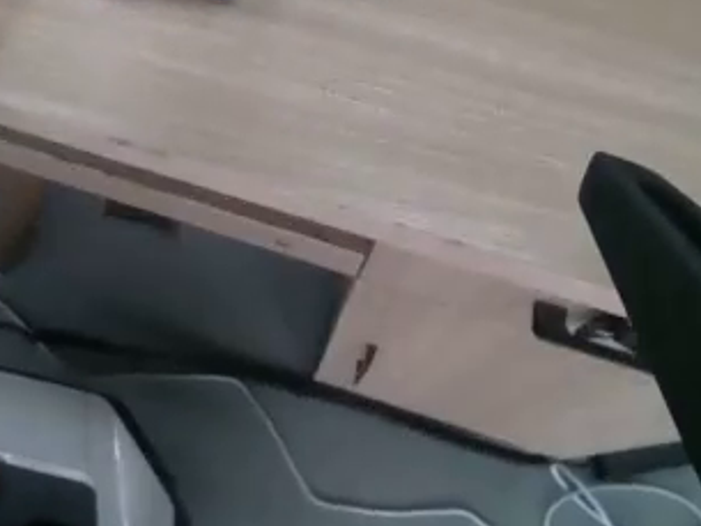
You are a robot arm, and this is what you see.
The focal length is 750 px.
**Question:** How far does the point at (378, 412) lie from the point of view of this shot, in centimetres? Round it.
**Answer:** 112

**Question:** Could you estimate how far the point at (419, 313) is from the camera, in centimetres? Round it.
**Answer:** 65

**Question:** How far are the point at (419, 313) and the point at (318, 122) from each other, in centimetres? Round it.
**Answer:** 27

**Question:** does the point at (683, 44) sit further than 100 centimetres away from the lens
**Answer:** Nope.

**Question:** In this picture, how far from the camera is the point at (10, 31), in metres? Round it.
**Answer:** 0.41

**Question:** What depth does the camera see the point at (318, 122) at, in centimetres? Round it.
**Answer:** 42

